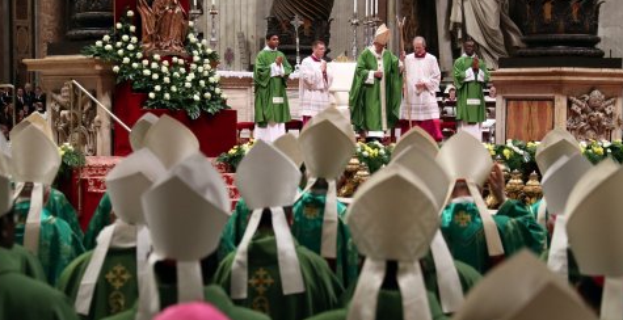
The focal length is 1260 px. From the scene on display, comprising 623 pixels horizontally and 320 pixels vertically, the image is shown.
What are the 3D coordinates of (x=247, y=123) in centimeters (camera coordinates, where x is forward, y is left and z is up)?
(1767, 90, 51)

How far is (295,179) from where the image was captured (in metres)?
4.88

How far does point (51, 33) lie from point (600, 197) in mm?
21137

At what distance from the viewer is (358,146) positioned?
1068cm

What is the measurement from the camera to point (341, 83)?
17.5 metres

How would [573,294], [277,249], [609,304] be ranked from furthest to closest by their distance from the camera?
[277,249] > [609,304] > [573,294]

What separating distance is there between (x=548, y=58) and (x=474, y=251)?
28.6 ft

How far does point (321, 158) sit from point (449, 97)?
50.8 feet

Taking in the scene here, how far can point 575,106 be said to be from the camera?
14.1 metres

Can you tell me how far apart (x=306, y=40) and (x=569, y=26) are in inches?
163

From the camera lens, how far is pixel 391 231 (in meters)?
3.42

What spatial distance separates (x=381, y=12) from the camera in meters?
23.1

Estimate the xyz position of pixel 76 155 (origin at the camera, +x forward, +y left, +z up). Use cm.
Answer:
(1059, 197, 4)

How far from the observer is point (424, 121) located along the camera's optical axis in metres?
17.1

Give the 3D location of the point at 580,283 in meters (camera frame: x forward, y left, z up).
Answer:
(3.34, -0.71, -0.33)

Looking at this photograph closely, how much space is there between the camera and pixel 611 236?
3.26 meters

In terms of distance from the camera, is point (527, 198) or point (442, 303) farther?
point (527, 198)

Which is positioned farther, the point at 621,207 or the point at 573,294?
the point at 621,207

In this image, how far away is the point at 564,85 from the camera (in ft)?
45.8

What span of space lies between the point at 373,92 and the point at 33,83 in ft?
34.8

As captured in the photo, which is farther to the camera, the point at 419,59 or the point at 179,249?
the point at 419,59

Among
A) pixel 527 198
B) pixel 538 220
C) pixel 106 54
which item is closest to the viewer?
pixel 538 220

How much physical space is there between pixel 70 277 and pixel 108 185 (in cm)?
44
